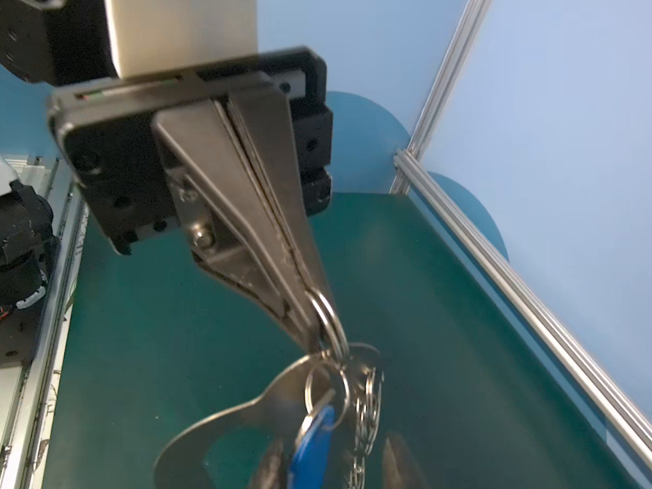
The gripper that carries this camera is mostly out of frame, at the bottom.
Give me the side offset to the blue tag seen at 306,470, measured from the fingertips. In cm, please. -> left 0.5 centimeters
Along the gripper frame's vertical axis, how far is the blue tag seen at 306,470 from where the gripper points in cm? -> down 0.6 centimeters
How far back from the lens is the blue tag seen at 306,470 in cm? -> 9.6 centimeters
